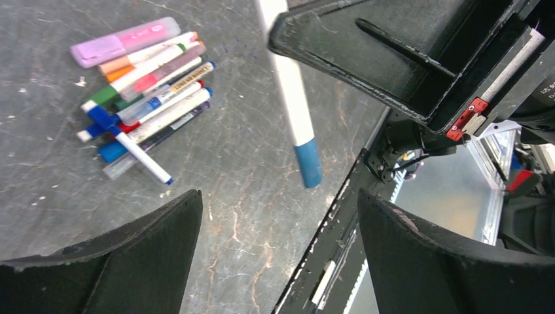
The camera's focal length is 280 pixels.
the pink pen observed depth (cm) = 28.8
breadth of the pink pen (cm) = 2.3
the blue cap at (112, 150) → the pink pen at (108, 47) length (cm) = 10.7
